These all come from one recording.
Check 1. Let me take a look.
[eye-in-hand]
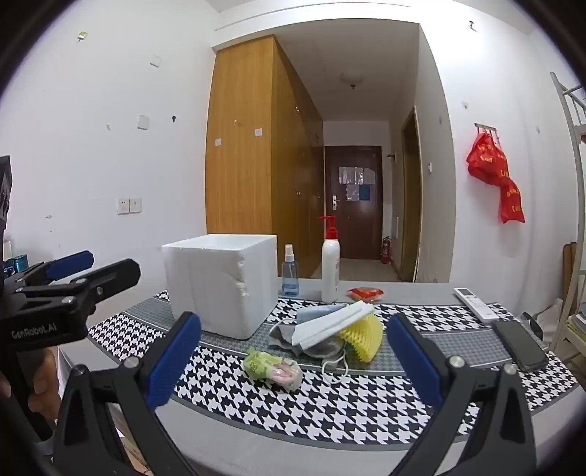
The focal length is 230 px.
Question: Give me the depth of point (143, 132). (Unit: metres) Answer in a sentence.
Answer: Point (143, 132) has a depth from the camera of 1.008 metres.

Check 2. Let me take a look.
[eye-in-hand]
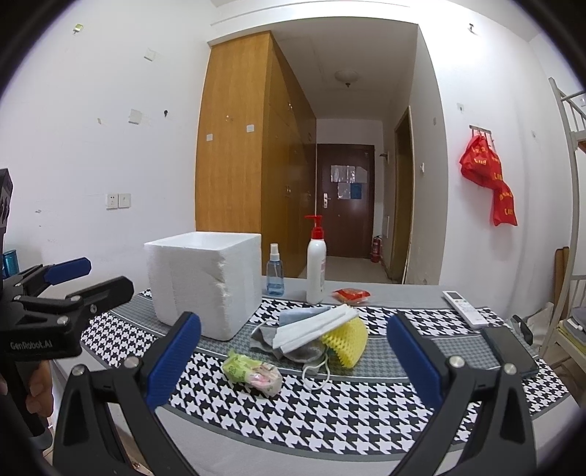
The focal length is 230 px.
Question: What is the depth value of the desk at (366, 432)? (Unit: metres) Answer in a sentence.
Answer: The distance from the camera to the desk at (366, 432) comes out to 0.171 metres.

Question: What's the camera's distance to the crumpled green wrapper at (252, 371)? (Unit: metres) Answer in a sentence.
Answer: The crumpled green wrapper at (252, 371) sits 0.245 metres from the camera.

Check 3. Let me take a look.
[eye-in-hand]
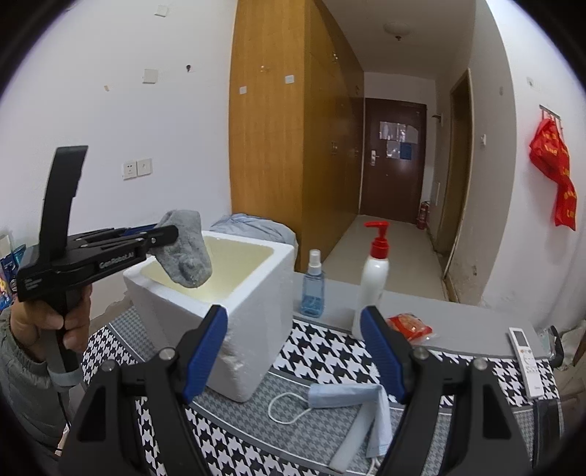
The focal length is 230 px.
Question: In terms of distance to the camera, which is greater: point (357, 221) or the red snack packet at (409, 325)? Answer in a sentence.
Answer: For point (357, 221) versus the red snack packet at (409, 325), the deeper object is point (357, 221).

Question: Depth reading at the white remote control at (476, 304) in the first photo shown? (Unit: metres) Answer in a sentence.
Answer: The camera is separated from the white remote control at (476, 304) in the first photo shown by 0.376 metres.

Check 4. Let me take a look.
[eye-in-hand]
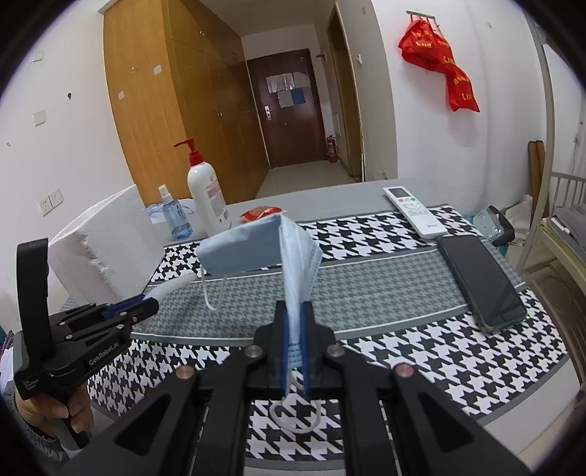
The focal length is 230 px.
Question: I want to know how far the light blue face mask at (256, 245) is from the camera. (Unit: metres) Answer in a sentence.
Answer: The depth of the light blue face mask at (256, 245) is 0.159 metres.

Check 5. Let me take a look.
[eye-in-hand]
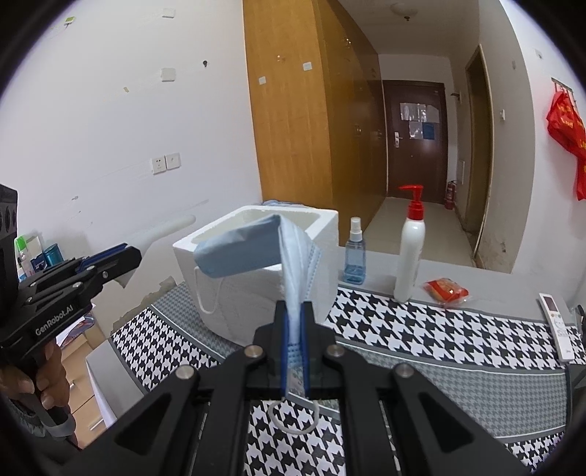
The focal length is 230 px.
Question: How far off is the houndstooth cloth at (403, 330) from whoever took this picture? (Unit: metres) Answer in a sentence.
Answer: The houndstooth cloth at (403, 330) appears at a camera distance of 0.303 metres.

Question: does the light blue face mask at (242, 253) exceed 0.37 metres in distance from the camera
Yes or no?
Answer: No

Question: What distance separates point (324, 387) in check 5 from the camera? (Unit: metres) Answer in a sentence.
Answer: The distance from the camera to point (324, 387) in check 5 comes out to 0.066 metres.

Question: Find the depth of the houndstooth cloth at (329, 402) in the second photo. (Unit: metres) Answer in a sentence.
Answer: The scene depth at the houndstooth cloth at (329, 402) in the second photo is 0.222 metres.

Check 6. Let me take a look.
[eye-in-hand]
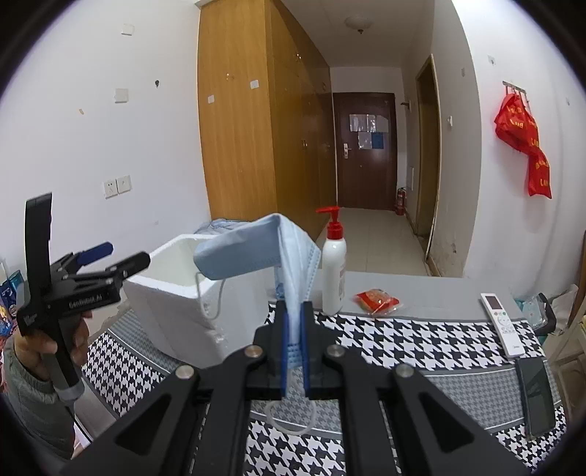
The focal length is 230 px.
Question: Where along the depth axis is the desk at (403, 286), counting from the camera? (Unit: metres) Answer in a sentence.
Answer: The photo places the desk at (403, 286) at a depth of 0.468 metres.

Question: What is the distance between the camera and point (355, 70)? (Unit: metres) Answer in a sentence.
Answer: Point (355, 70) sits 2.758 metres from the camera.

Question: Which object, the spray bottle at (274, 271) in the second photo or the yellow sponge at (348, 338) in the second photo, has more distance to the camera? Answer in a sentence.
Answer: Of the spray bottle at (274, 271) in the second photo and the yellow sponge at (348, 338) in the second photo, the one sitting further away is the spray bottle.

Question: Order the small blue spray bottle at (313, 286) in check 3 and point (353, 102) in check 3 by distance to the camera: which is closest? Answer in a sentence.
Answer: Of the small blue spray bottle at (313, 286) in check 3 and point (353, 102) in check 3, nearest the camera position is the small blue spray bottle at (313, 286) in check 3.

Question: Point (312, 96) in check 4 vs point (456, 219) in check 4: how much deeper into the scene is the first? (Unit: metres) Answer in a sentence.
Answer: Relative to the camera, point (312, 96) in check 4 is deeper than point (456, 219) in check 4 by 2.723 metres.

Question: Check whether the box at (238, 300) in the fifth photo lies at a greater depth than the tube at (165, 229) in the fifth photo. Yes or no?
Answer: Yes

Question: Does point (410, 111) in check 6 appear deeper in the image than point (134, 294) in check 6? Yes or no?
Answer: Yes

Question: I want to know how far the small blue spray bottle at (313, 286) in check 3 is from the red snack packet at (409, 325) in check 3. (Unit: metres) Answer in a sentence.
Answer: As the crow flies, the small blue spray bottle at (313, 286) in check 3 to the red snack packet at (409, 325) in check 3 is 0.190 metres.

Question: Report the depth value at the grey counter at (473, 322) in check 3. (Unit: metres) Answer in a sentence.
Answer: The camera is separated from the grey counter at (473, 322) in check 3 by 0.347 metres.

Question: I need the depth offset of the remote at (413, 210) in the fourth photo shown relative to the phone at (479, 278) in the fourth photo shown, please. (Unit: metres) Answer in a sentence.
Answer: The offset in depth of the remote at (413, 210) in the fourth photo shown relative to the phone at (479, 278) in the fourth photo shown is 0.139 metres.

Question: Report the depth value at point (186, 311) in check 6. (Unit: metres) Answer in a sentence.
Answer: The camera sees point (186, 311) in check 6 at a depth of 0.231 metres.

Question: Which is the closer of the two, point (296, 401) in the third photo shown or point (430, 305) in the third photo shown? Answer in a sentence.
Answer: Checking point (296, 401) in the third photo shown against point (430, 305) in the third photo shown, the one with less depth is point (296, 401) in the third photo shown.

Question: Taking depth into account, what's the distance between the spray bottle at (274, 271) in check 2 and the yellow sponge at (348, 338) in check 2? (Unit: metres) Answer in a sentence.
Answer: distance from the spray bottle at (274, 271) in check 2 to the yellow sponge at (348, 338) in check 2 is roughly 0.287 metres

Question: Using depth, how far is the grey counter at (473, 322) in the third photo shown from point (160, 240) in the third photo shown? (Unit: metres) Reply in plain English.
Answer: Straight-line distance, the grey counter at (473, 322) in the third photo shown to point (160, 240) in the third photo shown: 0.565 metres.

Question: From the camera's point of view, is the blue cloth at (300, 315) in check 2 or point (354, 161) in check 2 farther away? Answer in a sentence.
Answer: As for point (354, 161) in check 2 and the blue cloth at (300, 315) in check 2, the farther away is point (354, 161) in check 2.

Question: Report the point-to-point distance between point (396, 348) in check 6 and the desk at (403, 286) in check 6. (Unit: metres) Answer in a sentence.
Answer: A string stretched from point (396, 348) in check 6 to the desk at (403, 286) in check 6 would measure 0.192 metres.

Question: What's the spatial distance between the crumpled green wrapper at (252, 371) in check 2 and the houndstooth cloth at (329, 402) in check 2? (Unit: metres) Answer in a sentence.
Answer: A straight line from the crumpled green wrapper at (252, 371) in check 2 to the houndstooth cloth at (329, 402) in check 2 would be 0.103 metres long.

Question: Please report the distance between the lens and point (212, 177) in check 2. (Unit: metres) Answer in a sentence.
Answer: Along the camera's viewing axis, point (212, 177) in check 2 is 1.612 metres out.

